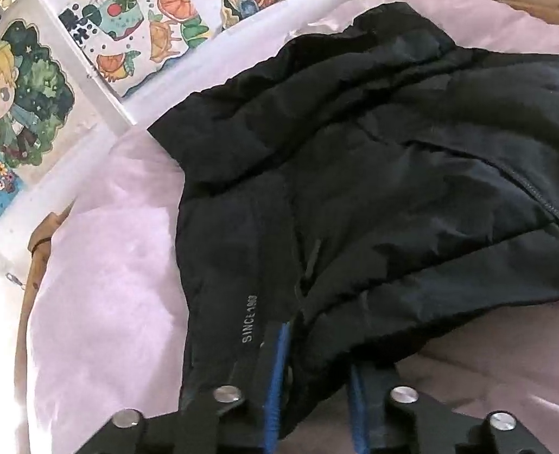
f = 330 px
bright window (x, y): not in frame
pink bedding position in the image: x=552, y=366
